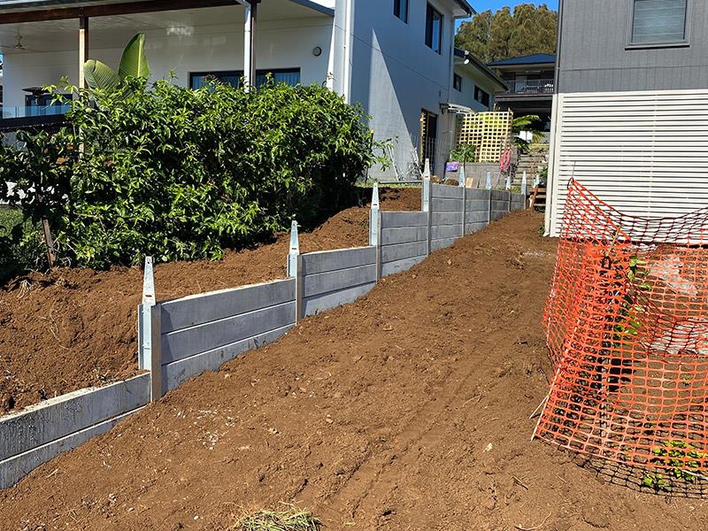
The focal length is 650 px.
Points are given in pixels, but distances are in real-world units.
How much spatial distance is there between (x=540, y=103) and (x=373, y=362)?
27.5m

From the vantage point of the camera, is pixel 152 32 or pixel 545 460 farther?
pixel 152 32

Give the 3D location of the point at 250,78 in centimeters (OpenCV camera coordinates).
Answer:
(-172, -313, 1094)

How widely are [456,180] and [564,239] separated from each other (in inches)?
374

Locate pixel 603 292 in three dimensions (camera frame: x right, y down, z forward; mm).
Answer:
(1793, 194, 4711)

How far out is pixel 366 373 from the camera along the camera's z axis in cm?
531

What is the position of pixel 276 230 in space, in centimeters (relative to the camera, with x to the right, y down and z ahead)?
(-90, -41, 764)

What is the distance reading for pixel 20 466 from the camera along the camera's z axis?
11.3 feet

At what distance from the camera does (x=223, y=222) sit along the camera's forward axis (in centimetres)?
663

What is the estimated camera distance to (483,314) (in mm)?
7023

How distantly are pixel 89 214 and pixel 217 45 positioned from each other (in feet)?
28.8

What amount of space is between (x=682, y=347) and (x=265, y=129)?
16.0ft

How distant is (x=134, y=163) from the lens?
611 centimetres

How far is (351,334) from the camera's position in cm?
619

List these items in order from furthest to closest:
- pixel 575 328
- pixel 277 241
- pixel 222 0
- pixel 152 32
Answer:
pixel 152 32 → pixel 222 0 → pixel 277 241 → pixel 575 328

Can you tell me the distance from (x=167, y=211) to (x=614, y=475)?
179 inches

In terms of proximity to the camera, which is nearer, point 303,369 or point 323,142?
point 303,369

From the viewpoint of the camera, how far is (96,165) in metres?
5.98

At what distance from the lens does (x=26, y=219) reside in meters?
6.05

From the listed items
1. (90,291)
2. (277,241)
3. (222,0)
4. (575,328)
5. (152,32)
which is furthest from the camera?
(152,32)

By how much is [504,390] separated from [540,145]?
18272 millimetres

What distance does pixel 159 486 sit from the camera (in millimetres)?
3568

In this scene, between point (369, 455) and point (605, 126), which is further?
point (605, 126)
